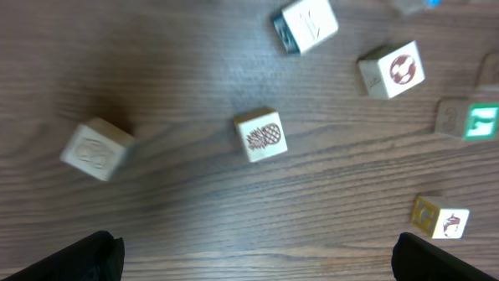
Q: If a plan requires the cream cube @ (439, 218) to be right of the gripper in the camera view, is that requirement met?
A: yes
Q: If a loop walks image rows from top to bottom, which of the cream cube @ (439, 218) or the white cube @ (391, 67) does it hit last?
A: the cream cube
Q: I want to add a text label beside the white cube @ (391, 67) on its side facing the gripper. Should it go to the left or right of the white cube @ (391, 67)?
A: left
